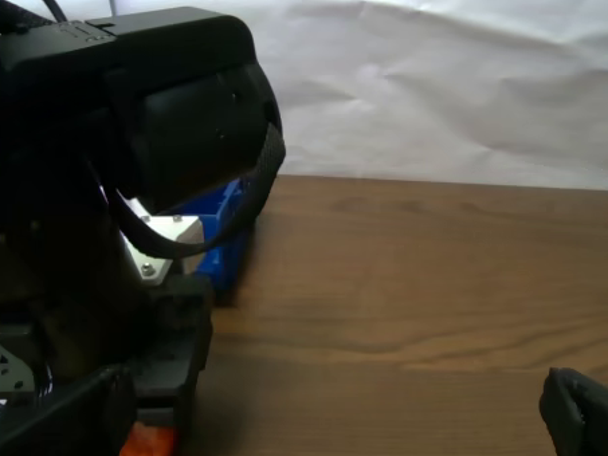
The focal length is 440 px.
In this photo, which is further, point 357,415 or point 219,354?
point 219,354

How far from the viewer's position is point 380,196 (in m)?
0.544

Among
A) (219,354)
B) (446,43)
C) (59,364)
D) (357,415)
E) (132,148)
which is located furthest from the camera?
(446,43)

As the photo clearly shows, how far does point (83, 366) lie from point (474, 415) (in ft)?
0.751

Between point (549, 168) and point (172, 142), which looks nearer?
point (172, 142)

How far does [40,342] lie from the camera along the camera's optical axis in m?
0.171

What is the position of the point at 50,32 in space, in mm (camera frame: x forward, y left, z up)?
(144, 78, 61)

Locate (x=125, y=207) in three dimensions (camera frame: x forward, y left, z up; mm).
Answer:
(166, 64, 7)

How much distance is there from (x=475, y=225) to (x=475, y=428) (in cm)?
26.7

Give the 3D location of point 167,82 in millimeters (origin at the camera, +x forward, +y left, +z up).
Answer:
(148, 44, 47)

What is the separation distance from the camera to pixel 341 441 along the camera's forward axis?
26.1cm

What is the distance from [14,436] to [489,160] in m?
0.590

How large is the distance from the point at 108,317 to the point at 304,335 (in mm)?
181

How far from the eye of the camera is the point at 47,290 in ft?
0.519

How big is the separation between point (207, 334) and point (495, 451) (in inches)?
7.33

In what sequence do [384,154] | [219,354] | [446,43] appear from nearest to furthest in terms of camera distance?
[219,354] → [446,43] → [384,154]

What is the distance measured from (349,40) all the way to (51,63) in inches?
17.49

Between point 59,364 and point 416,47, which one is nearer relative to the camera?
point 59,364

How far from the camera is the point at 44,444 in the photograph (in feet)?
0.240

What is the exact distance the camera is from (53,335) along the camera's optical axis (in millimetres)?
171

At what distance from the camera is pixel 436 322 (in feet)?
1.144

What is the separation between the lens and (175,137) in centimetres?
14.8

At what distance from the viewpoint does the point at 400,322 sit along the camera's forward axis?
349 millimetres
